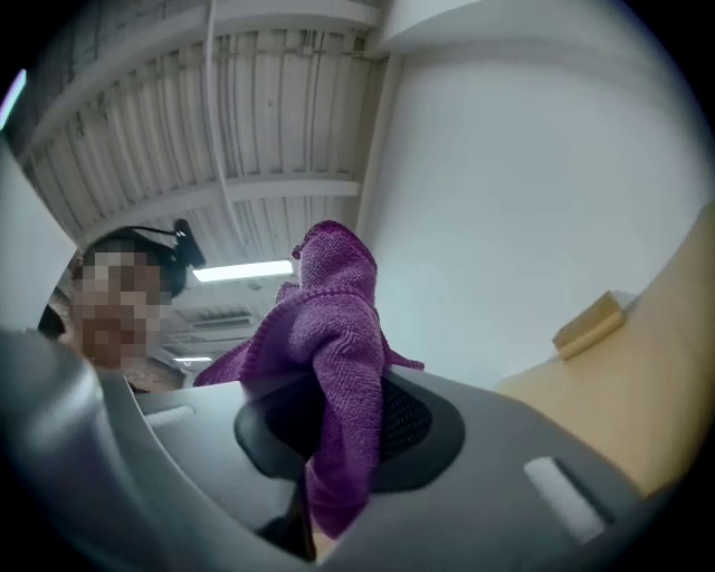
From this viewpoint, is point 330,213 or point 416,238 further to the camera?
point 330,213

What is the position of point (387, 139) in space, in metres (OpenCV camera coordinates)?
(0.257, -1.206, 1.188)

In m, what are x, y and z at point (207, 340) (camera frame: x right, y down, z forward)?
(-3.344, 1.328, 2.967)

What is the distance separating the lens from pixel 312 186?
4.783ft

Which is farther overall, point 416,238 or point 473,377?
point 416,238

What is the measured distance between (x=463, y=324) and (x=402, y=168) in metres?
1.136

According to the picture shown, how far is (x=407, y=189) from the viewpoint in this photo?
1.116 meters

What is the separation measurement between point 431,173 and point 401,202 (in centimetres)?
35.7

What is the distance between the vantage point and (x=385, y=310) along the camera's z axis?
5.584ft

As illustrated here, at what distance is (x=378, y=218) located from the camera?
160.2 cm

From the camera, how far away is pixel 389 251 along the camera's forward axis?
1.499 metres

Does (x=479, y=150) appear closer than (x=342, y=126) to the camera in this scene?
Yes

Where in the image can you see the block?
(588, 324)

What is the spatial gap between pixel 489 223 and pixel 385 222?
3.158 ft

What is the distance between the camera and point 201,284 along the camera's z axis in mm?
2200

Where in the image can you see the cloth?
(334, 358)

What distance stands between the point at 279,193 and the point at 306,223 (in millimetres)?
645

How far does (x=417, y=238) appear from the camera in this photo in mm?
1118

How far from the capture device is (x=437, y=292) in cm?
100.9
